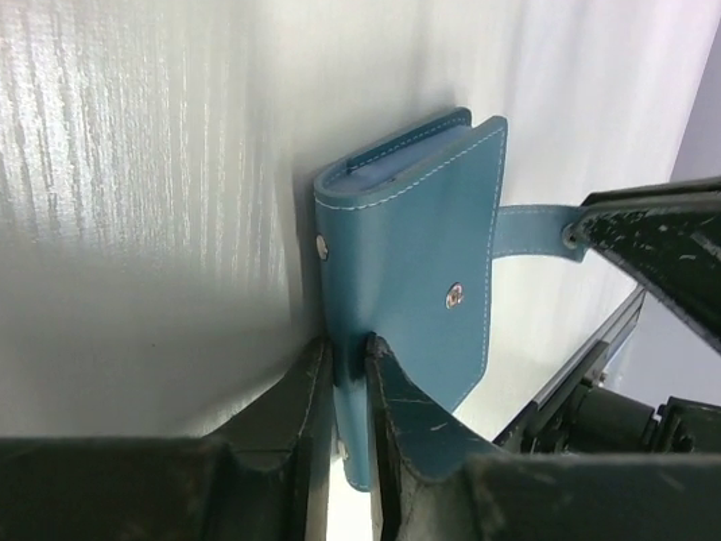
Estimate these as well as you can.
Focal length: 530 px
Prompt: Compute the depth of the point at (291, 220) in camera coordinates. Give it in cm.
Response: Measured from the camera, the point at (291, 220) is 12.9 cm away.

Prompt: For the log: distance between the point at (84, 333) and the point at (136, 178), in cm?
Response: The estimated distance from the point at (136, 178) to the point at (84, 333) is 3.0 cm.

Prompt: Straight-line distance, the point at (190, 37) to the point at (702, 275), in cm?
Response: The point at (190, 37) and the point at (702, 275) sit about 16.9 cm from each other.

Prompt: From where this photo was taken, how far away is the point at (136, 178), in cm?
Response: The camera is separated from the point at (136, 178) by 9.4 cm.

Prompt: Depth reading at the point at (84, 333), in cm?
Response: The camera sees the point at (84, 333) at a depth of 9.4 cm.

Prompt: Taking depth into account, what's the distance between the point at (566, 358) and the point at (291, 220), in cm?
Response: The point at (566, 358) and the point at (291, 220) are 37.2 cm apart.

